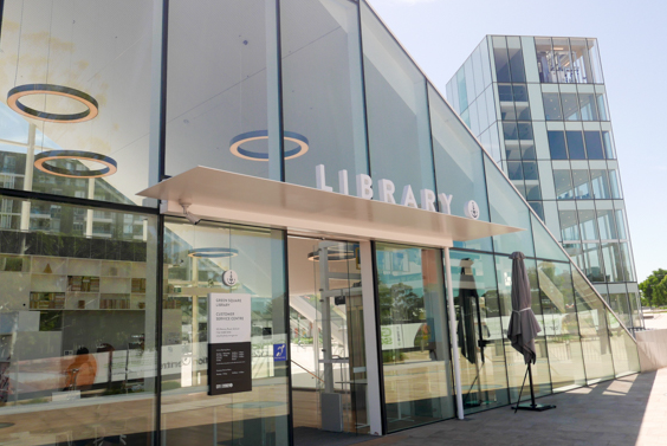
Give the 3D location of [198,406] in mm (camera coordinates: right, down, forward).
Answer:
(-1484, 2001, 5771)

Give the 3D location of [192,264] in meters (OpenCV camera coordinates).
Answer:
(-1.61, 0.47, 5.96)

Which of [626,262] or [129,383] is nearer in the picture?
[129,383]

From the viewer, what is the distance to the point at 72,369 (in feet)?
15.9

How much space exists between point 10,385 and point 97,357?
0.76 metres

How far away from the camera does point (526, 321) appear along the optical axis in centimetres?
1004

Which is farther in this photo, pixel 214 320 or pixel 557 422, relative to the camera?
pixel 557 422

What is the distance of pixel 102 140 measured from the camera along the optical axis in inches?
207

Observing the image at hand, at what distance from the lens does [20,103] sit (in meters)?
4.78

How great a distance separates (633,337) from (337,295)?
1044 cm

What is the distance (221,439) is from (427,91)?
7341 mm

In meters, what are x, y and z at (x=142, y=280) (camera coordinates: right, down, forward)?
(-2.02, 0.61, 5.51)

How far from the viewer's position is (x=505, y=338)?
1073 centimetres

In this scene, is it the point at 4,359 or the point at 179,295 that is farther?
the point at 179,295

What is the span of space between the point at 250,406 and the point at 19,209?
3.38m

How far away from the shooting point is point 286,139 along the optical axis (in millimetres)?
7241

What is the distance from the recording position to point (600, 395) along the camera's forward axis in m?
11.3

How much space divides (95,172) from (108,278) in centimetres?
109

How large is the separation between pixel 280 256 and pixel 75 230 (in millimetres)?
2688

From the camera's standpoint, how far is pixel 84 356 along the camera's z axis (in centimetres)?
492

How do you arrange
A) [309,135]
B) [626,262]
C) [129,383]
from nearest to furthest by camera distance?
1. [129,383]
2. [309,135]
3. [626,262]

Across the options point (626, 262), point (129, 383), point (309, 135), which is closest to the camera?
point (129, 383)

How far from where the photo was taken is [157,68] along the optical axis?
19.6 ft
